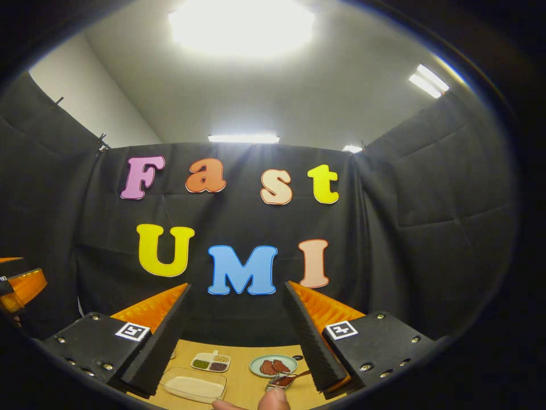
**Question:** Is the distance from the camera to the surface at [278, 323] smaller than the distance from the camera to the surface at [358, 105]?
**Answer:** Yes

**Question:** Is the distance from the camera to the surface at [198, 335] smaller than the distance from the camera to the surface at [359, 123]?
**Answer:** Yes

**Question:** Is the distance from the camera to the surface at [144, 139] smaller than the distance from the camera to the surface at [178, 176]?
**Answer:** No

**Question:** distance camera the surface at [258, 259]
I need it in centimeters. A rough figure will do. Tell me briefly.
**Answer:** Somewhere near 87 centimeters.

